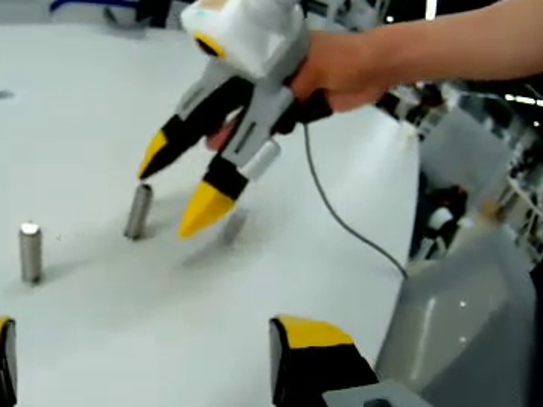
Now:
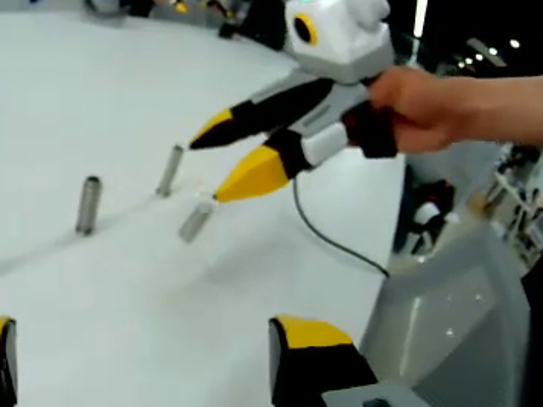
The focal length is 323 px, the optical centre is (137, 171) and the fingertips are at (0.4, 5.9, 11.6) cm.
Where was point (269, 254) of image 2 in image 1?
[297, 255]
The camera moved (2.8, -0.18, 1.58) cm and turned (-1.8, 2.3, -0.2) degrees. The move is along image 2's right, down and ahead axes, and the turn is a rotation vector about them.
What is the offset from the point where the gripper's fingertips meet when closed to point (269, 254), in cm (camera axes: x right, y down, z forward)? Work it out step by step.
Same point in image 1: (297, 255)
Lens distortion: too large to triangulate
Depth: about 30.4 cm
Right of the camera: about 13.5 cm
Down from the camera: about 8.5 cm
From the fingertips = (right, down, depth) - fingertips = (13.5, 8.5, 30.4) - (0.4, 5.9, 11.6) = (13.1, 2.6, 18.8) cm
Would the fingertips close on that exact spot? no
